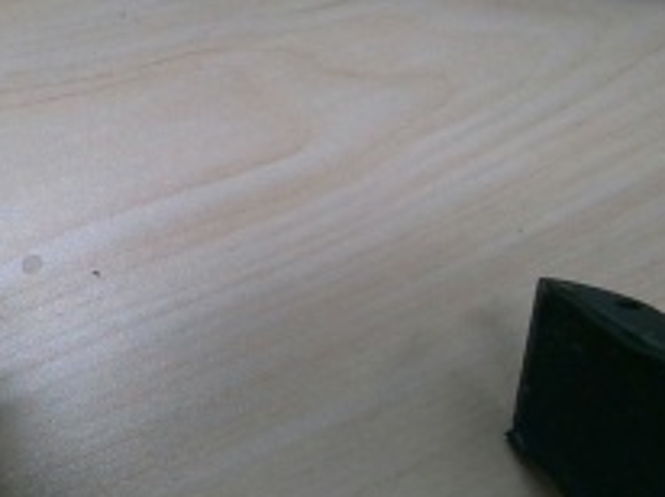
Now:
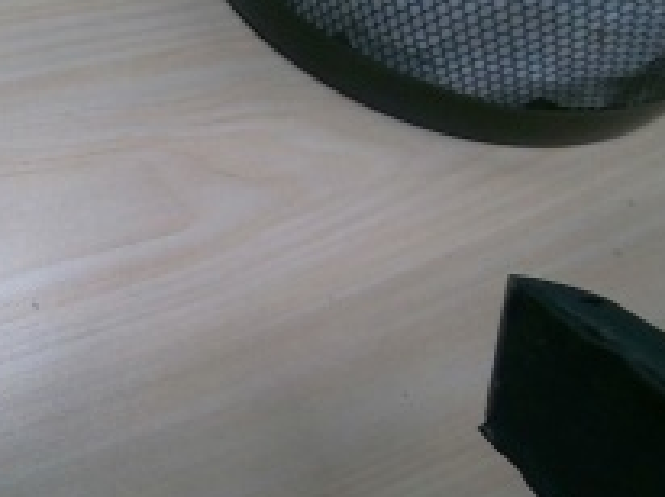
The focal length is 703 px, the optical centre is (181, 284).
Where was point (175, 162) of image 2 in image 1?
[274, 64]
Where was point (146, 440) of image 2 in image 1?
[275, 460]
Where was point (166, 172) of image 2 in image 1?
[262, 78]
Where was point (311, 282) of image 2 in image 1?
[489, 211]
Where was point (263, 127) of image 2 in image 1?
[389, 8]
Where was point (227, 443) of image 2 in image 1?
[397, 457]
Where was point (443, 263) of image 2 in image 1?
out of view
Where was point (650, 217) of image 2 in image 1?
out of view
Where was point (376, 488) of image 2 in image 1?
out of view
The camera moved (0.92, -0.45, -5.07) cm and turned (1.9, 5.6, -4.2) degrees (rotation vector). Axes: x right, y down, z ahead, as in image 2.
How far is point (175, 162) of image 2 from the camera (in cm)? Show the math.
In image 1: (274, 64)
Lens distortion: small
With the camera's turn undone = (274, 64) rotated by (-1.9, -5.6, 4.2) degrees = (219, 96)
Disparity in y = 96 − 162 = -66 px
Pixels from centre = 96 − 284 = -188 px
Depth = (focal length × move down − pixels from centre × move ahead) / disparity = (703 × (-0.45) − (-188) × (-5.07)) / (-66) = (-316.35 − 953.16) / (-66) = -1269.51 / (-66) = 19.2 cm
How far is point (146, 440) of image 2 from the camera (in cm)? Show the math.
In image 1: (275, 460)
Lens distortion: small
With the camera's turn undone = (275, 460) rotated by (-1.9, -5.6, 4.2) degrees = (192, 488)
Disparity in y = 488 − 440 = 48 px
Pixels from centre = 488 − 284 = 204 px
Depth = (focal length × move down − pixels from centre × move ahead) / disparity = (703 × (-0.45) − 204 × (-5.07)) / 48 = (-316.35 − (-1034.28)) / 48 = 717.93 / 48 = 15.0 cm
